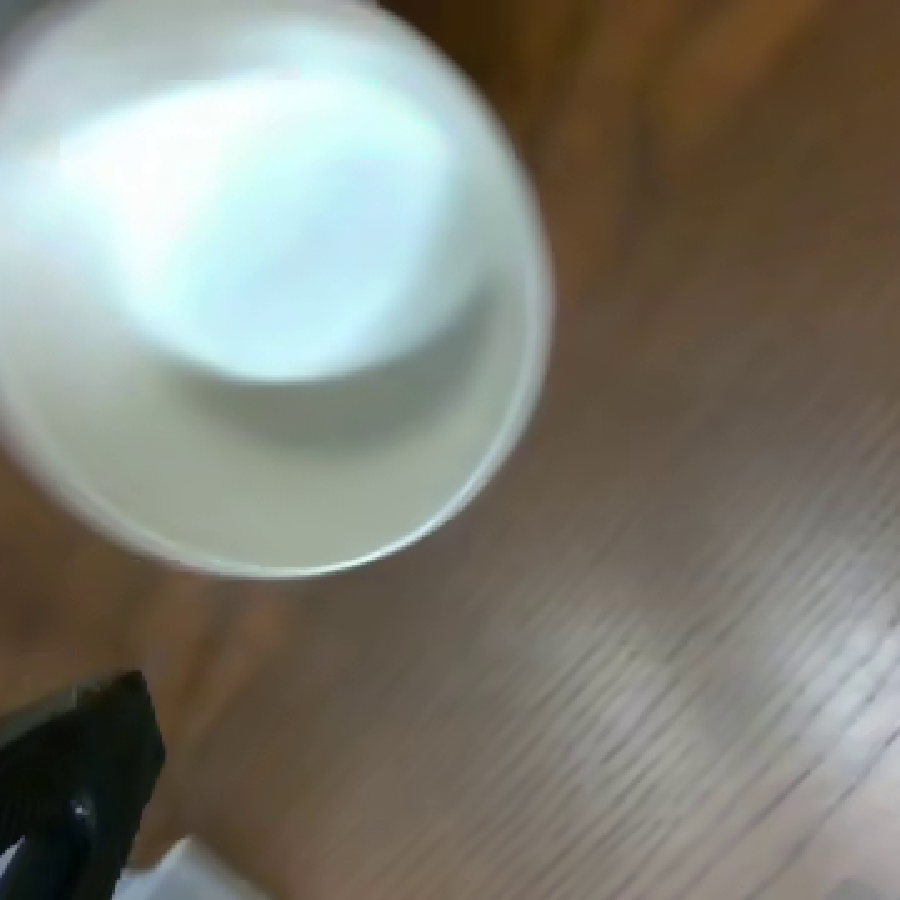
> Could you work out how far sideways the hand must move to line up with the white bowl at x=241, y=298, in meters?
0.074m left.
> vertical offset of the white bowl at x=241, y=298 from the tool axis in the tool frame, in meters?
0.021m up.
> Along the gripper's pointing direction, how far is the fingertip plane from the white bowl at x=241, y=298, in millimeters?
Roughly 128mm.
